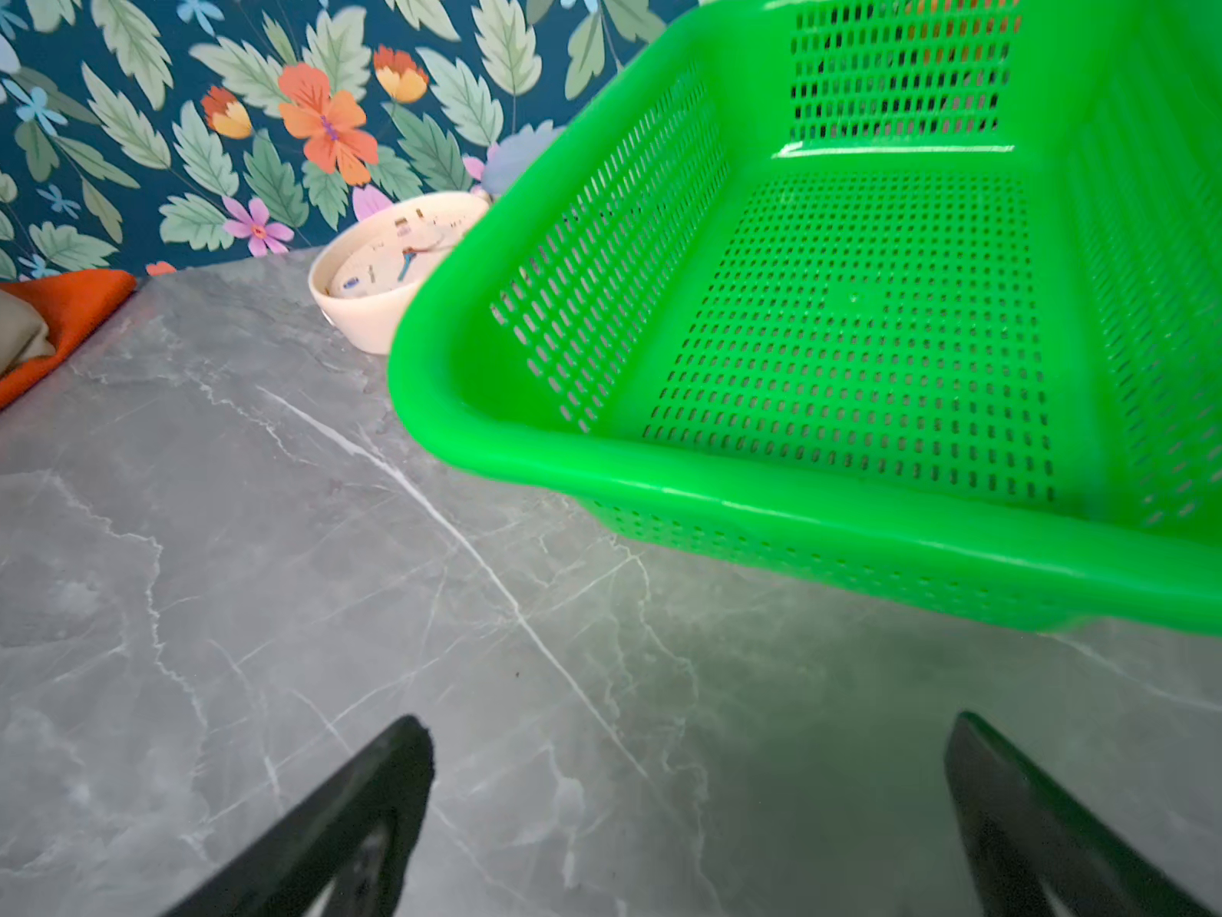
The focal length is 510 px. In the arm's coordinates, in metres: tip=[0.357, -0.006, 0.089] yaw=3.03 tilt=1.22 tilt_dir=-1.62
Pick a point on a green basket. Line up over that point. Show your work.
Green basket: pixel (789, 486)
Spot straight below the gripper: (727, 820)
Gap right in the picture ≈ 0.026 m
Gap up in the picture ≈ 0.036 m
Picture right, in the arm's axes = (cos(yaw), sin(yaw)) = (cos(3.03), sin(3.03)) = (-0.994, 0.111)
Picture up, in the arm's axes = (-sin(yaw), cos(yaw)) = (-0.111, -0.994)
Move = gap right × picture right + gap up × picture up = 0.026 × (-0.994, 0.111) + 0.036 × (-0.111, -0.994) = (-0.030, -0.033) m
Goal = tip + move = (0.357, -0.006) + (-0.030, -0.033) = (0.327, -0.039) m
Length of the move = √((-0.030)² + (-0.033)²) = 0.045 m
Lined up already (within 0.02 m)? 0.045 ≥ 0.02, so no
